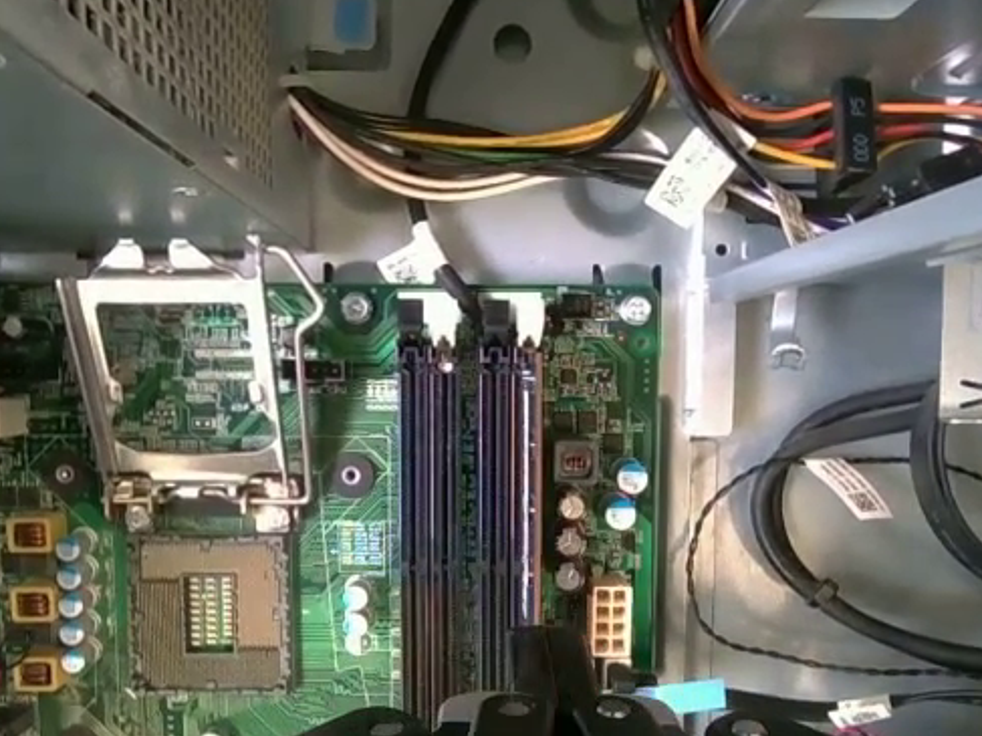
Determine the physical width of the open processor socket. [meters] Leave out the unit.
0.041
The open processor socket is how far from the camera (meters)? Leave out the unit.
0.210
